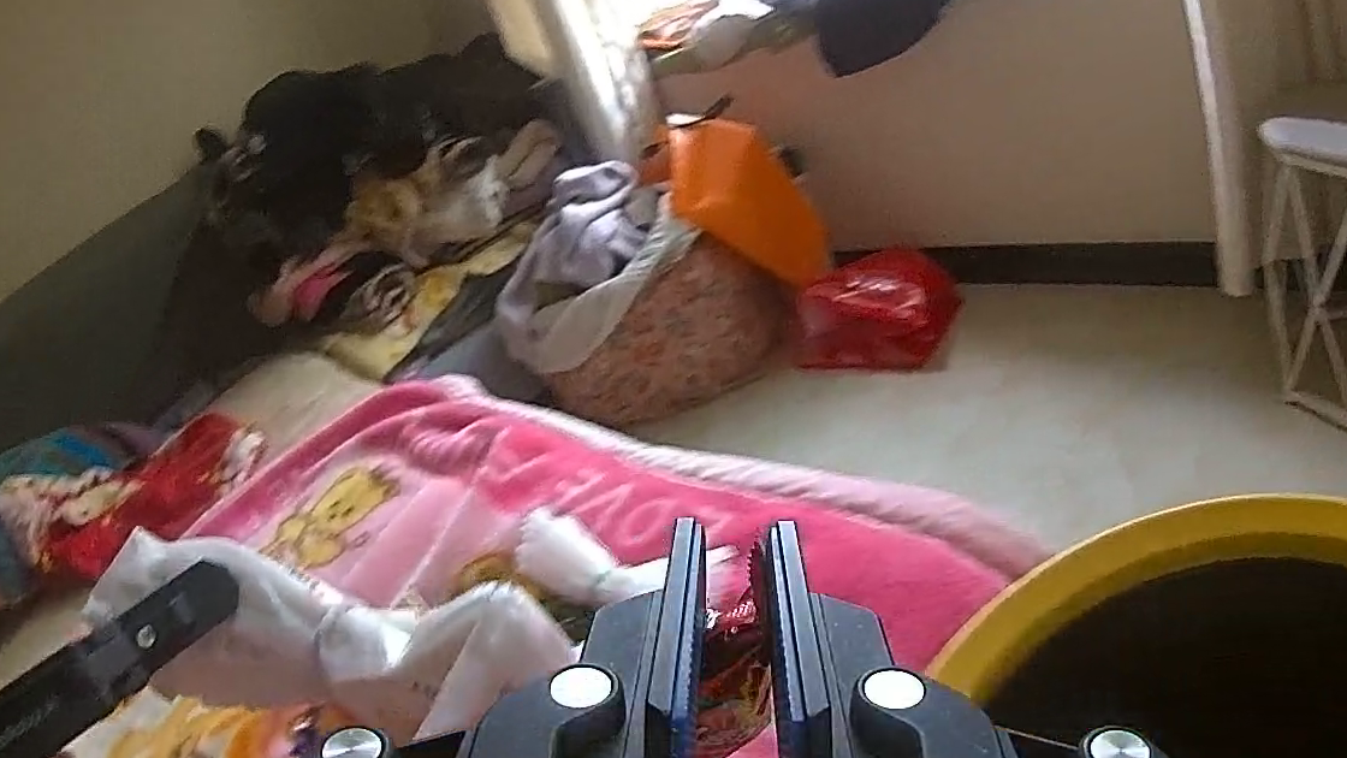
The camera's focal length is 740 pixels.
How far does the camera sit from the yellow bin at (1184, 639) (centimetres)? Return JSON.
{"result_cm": 26.3}

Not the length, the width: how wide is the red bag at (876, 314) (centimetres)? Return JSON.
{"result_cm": 34.8}

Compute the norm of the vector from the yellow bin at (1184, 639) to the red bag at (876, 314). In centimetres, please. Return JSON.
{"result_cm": 124.4}

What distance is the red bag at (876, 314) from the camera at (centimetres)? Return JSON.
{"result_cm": 148.4}

